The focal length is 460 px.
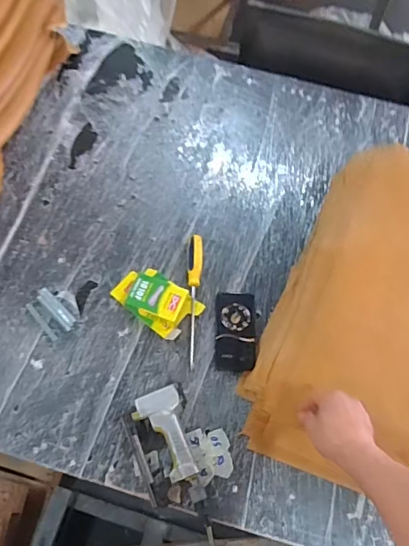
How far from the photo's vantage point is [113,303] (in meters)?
0.947

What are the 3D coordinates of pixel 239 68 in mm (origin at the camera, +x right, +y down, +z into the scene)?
(85, -505, 1256)

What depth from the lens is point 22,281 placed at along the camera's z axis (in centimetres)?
95.5

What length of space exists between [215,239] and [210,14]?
5.137ft

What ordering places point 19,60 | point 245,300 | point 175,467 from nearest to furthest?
1. point 175,467
2. point 245,300
3. point 19,60

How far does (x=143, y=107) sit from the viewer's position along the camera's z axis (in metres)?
1.185

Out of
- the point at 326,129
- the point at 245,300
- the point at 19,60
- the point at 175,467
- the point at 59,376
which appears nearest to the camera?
the point at 175,467

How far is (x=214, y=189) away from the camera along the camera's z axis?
3.565 ft

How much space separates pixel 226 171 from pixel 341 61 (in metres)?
0.464

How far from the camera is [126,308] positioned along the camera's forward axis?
3.074ft

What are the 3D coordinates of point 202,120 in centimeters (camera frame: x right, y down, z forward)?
(-0.6, -35.7, 117.6)

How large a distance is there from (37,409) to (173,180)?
1.907ft

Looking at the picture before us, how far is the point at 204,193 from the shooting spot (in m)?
1.080

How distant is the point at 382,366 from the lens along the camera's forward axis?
81.9cm

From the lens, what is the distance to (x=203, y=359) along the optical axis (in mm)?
905

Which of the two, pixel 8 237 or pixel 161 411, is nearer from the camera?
pixel 161 411

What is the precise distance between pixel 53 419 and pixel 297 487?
0.470 metres

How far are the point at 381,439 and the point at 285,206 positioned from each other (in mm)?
544

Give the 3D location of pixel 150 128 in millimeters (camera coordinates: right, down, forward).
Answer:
(-130, -336, 1157)

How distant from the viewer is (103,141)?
1.134 m

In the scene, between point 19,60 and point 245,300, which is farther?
point 19,60

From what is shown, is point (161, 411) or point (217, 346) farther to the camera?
point (217, 346)

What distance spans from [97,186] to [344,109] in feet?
2.081
